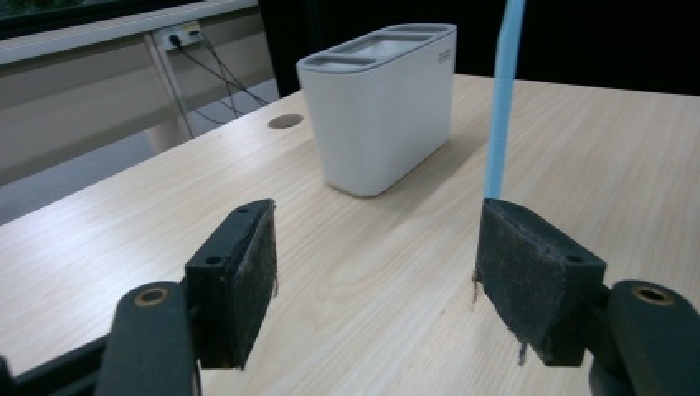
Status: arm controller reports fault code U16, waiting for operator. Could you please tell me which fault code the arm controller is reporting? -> Fault code U16
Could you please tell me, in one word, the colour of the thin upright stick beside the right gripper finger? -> Blue
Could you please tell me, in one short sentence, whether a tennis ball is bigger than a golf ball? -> Yes, a tennis ball is bigger than a golf ball.
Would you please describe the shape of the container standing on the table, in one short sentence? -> It is a rectangular box shape with rounded corners.
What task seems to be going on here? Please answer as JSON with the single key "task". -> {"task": "possibly handling a thin stick near a container on a table"}
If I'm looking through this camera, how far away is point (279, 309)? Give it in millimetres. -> ~227 millimetres
